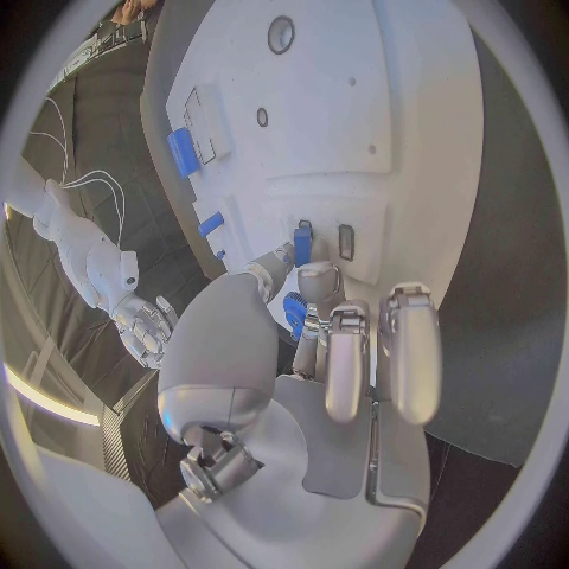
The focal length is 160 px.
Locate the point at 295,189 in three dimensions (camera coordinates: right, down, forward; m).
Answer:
(0.007, -0.064, 0.122)

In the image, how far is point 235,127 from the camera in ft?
0.393

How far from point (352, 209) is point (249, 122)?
10.3 centimetres

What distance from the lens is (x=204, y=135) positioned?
13.3 cm

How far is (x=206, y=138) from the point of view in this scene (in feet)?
0.429

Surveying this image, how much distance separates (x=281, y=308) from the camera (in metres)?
0.277

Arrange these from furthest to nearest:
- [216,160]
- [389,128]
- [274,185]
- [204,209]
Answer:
[204,209], [216,160], [274,185], [389,128]

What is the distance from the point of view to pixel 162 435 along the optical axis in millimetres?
604

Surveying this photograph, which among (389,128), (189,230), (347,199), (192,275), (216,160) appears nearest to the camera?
(389,128)

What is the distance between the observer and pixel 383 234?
0.294 feet

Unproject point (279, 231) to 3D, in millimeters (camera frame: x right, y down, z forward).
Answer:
(-8, -46, 164)

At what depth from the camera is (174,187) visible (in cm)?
36.7

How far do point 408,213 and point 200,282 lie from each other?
1.463 meters

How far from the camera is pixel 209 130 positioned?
0.402 feet

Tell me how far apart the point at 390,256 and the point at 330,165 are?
2.53 inches

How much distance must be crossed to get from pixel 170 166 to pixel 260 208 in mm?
366

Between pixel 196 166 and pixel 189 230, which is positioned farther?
pixel 189 230

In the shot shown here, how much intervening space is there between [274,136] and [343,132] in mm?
54

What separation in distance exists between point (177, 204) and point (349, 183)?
1.829ft

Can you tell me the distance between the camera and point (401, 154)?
0.204ft

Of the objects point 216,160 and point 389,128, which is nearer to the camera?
point 389,128

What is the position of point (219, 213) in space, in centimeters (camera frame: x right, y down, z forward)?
(-9.7, -8.4, 21.0)

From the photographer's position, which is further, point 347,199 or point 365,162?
point 347,199
